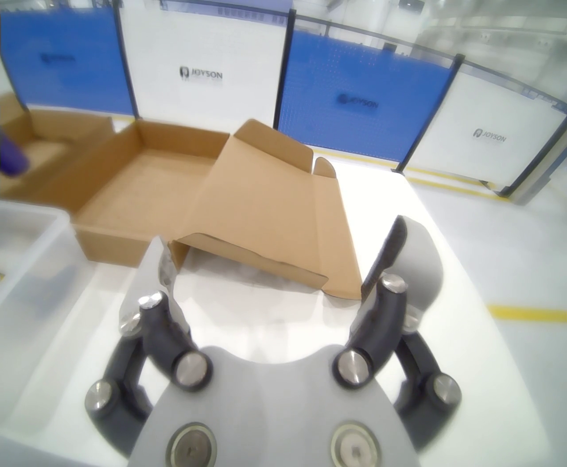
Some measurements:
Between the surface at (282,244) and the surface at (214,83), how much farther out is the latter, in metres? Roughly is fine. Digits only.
1.7
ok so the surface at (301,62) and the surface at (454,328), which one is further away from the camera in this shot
surface at (301,62)
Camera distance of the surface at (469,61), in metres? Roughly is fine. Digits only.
1.8
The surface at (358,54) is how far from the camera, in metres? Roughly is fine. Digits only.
1.8
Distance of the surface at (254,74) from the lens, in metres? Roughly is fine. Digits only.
1.9
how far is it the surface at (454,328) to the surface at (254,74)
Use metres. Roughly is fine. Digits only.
2.3
